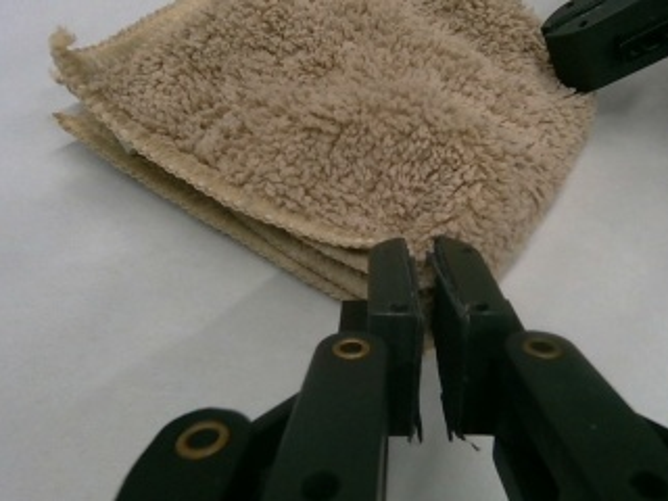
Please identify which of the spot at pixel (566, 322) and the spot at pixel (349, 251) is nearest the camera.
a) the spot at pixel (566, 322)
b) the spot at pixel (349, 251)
b) the spot at pixel (349, 251)
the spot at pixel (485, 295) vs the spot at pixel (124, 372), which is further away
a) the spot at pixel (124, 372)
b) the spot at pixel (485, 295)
a) the spot at pixel (124, 372)
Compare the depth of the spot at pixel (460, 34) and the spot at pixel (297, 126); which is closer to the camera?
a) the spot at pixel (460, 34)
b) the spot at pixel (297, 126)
b) the spot at pixel (297, 126)
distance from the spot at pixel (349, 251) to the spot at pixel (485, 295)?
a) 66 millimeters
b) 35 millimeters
b) 35 millimeters
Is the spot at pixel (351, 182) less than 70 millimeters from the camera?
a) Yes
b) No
b) No
